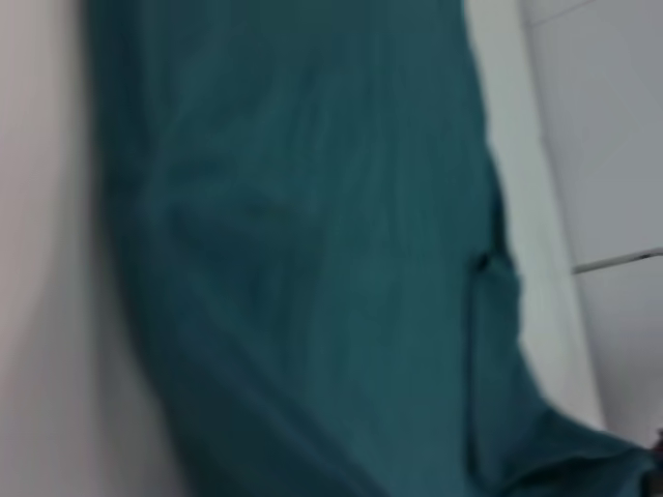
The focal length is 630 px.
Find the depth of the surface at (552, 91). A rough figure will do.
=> 93 cm
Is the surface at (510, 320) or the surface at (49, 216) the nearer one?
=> The surface at (49, 216)
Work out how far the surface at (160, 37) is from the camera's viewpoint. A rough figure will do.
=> 26 cm
